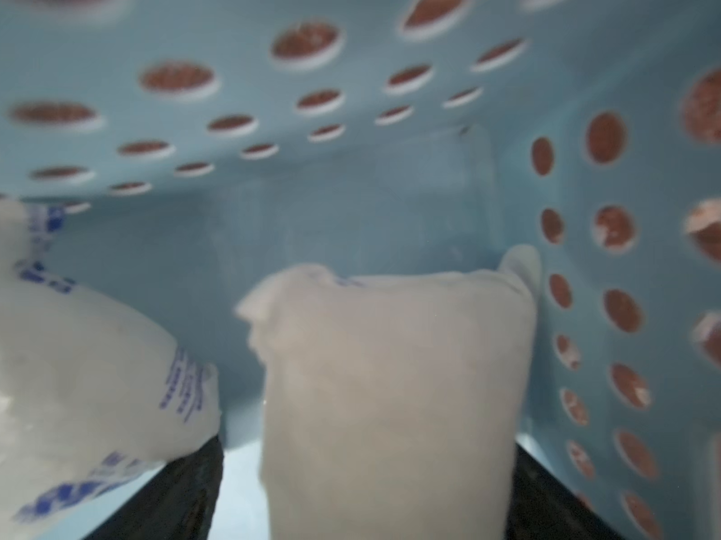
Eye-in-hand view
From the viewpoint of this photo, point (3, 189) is 2.3 in away.
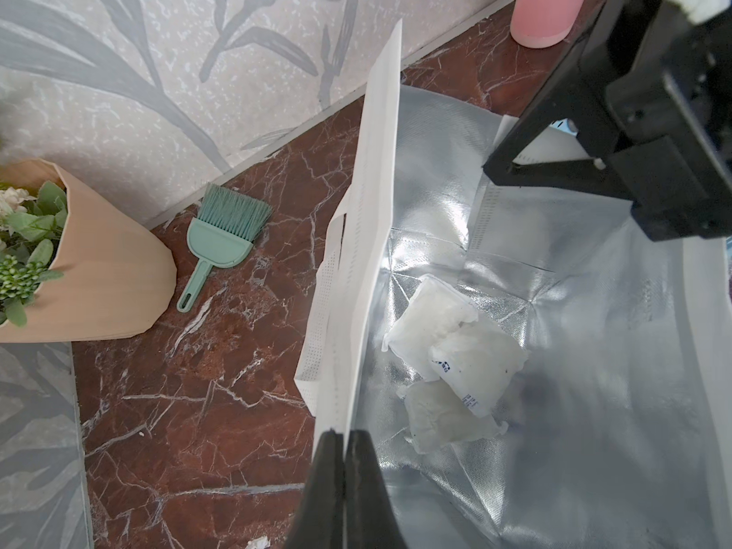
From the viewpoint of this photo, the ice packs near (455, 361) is 12.2 in away.
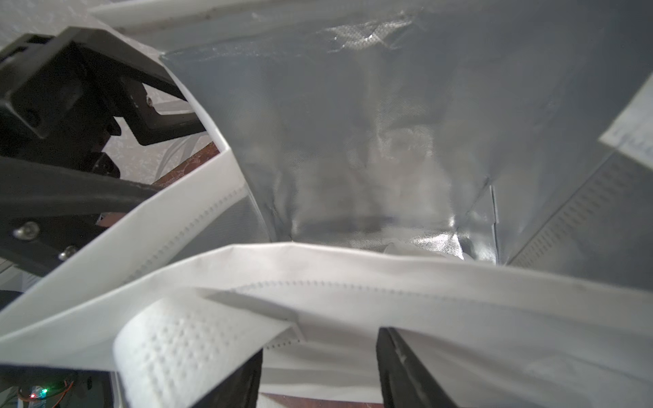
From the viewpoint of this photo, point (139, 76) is 5.4 in away.
